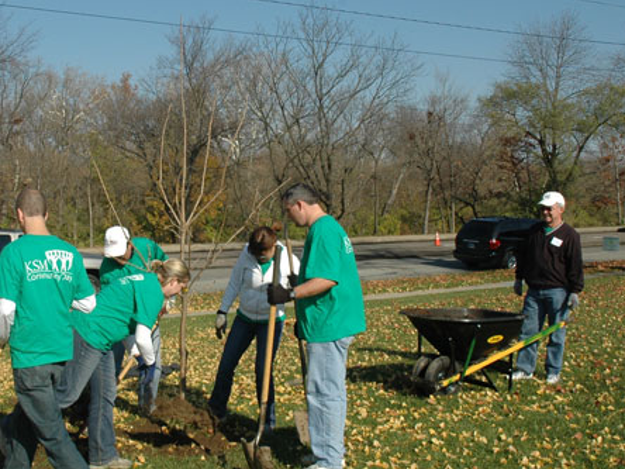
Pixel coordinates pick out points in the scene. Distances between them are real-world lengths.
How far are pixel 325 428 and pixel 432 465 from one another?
98 cm

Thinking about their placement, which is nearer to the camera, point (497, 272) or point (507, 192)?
point (497, 272)

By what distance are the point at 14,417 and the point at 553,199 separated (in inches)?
231

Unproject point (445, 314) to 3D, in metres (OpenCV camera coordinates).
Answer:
(1.46, 0.89, 8.79)

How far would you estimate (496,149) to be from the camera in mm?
50646

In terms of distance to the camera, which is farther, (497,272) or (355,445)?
(497,272)

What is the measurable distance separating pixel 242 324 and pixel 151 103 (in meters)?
33.6

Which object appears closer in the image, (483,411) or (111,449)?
(111,449)

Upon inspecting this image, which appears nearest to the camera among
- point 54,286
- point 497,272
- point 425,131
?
point 54,286

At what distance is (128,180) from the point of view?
3732 centimetres

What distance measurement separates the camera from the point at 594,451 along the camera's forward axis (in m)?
6.21

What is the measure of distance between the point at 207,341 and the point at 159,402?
186 inches

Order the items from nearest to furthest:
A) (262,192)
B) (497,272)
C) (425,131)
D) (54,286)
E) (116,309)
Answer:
(54,286), (116,309), (497,272), (262,192), (425,131)

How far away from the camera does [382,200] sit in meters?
49.9

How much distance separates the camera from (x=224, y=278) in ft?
74.9

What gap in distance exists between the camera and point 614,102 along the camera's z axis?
166 feet

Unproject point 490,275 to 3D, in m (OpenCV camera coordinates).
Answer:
(4.99, 1.15, 22.58)

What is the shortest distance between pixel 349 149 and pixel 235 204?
1096 centimetres

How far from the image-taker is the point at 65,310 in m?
4.77

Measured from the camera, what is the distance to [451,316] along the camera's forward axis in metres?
8.77

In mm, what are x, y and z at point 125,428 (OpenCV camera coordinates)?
(-1696, 1771, 6825)

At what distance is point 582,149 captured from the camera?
166 feet

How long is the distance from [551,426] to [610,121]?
47776mm
